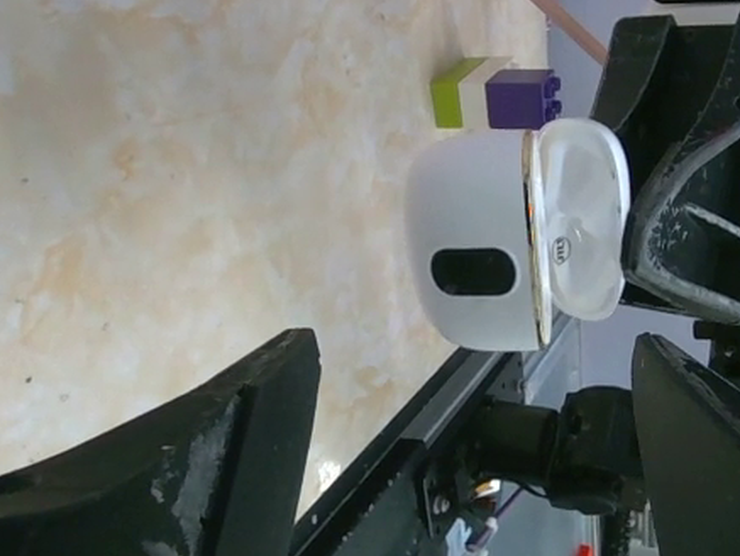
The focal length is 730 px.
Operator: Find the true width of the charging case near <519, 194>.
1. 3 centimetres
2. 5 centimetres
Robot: 2. 5 centimetres
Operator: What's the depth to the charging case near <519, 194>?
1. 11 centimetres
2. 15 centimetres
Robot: 2. 15 centimetres
